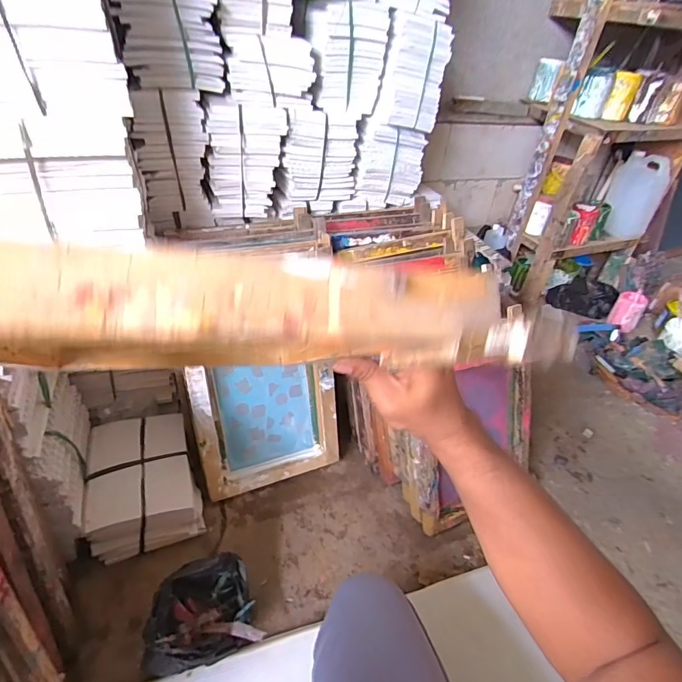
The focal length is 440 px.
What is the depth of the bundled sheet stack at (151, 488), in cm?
96.8
